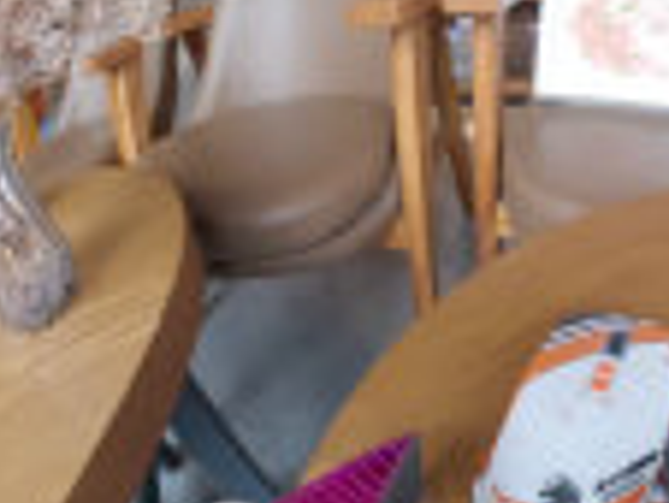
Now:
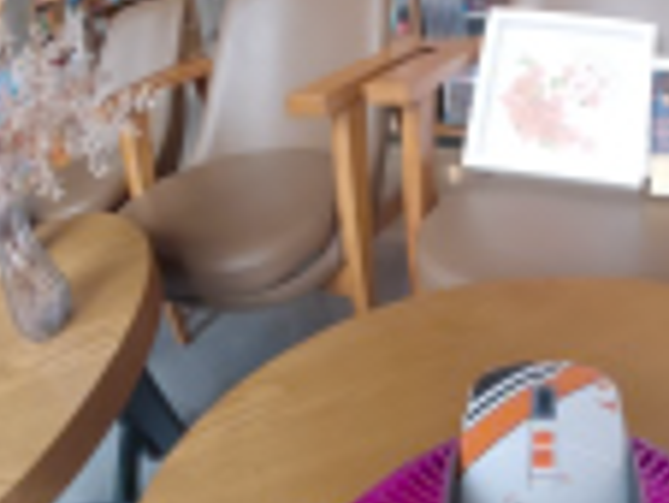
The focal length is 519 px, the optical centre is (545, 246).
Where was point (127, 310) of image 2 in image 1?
[162, 271]
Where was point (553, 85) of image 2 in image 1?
[621, 11]
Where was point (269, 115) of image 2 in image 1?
[284, 61]
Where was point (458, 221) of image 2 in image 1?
[542, 151]
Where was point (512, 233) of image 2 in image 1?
[614, 158]
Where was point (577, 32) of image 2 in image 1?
out of view
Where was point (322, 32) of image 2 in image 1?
out of view
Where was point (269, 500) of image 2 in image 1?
out of view
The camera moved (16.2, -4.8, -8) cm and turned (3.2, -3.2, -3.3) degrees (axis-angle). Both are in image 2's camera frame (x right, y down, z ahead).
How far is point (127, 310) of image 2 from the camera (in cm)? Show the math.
In image 1: (162, 271)
Lens distortion: too large to triangulate
Depth ≈ 38.2 cm
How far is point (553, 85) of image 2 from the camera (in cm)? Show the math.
In image 1: (621, 11)
Lens distortion: too large to triangulate
Depth ≈ 82.0 cm
